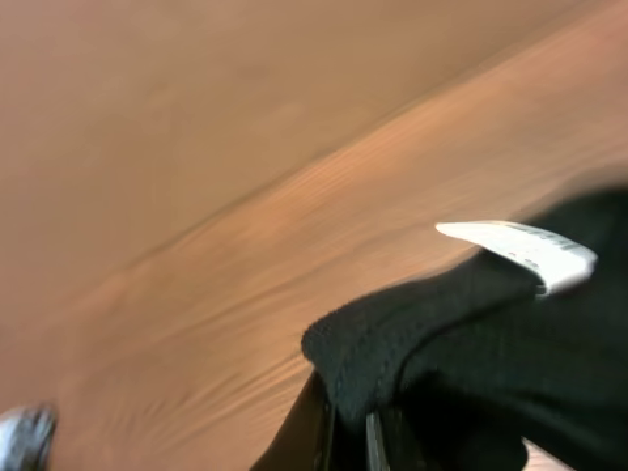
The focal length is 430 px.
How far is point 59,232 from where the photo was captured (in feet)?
2.206

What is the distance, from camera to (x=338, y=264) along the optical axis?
0.531m

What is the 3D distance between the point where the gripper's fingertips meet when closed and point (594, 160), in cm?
42.7

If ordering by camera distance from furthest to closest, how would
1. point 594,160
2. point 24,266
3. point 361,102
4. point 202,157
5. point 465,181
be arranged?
point 24,266 > point 202,157 > point 361,102 > point 465,181 > point 594,160

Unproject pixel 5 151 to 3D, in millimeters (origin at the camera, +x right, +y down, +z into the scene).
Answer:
(-362, -100, 528)

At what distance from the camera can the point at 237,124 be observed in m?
0.545

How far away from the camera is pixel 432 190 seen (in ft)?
1.618

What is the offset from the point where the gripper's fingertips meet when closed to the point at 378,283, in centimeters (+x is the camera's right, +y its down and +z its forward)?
(6.8, 2.1, 39.5)

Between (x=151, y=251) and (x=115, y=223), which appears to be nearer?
(x=115, y=223)

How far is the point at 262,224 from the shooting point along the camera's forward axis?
63.0 cm

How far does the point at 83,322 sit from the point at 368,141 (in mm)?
602

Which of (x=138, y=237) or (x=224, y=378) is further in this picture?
(x=138, y=237)

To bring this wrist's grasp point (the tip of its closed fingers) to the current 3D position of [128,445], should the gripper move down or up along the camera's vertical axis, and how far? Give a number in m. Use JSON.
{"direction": "down", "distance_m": 0.263}

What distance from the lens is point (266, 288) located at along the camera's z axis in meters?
0.582

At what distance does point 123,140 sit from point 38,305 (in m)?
0.492

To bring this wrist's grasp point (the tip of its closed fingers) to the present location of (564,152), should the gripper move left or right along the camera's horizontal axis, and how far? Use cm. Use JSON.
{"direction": "right", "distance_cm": 25.4}

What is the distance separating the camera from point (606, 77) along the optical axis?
42.3 centimetres

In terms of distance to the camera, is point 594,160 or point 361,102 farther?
point 361,102

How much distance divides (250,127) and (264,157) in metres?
0.059

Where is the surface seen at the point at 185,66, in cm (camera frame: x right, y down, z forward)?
(-13.7, -18.3, 46.7)

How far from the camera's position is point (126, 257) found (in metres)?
0.755

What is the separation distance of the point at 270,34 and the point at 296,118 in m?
0.119

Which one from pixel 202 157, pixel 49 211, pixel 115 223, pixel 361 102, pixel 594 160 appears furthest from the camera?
pixel 115 223

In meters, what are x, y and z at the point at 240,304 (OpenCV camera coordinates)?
(-0.101, 0.095, 0.599)

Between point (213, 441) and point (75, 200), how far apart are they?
377mm

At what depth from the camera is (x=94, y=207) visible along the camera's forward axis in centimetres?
63.5

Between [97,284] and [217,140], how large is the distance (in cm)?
42.7
